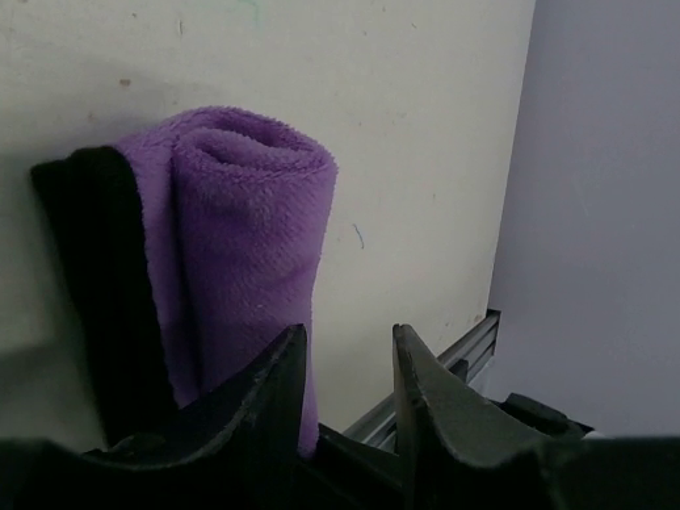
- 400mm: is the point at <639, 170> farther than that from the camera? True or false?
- True.
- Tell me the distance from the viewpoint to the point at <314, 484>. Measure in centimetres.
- Around 18.4cm.
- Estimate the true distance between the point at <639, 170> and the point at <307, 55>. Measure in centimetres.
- Around 59.4cm.
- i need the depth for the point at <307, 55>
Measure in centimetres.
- Around 23.4cm.
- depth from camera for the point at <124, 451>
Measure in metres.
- Around 0.070m.
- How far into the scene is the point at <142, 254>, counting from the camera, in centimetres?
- Around 14.0cm.
